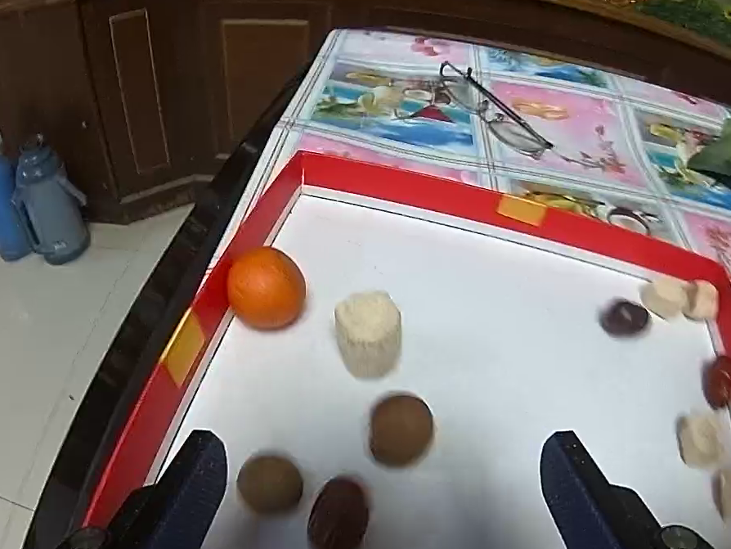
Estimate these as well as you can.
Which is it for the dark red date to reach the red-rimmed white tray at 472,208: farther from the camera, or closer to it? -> Farther.
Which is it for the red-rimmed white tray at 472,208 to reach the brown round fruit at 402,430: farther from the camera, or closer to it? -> Closer.
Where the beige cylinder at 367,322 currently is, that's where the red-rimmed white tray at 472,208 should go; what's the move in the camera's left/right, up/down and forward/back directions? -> Left by 5.1 cm, down by 5.6 cm, back by 7.5 cm.
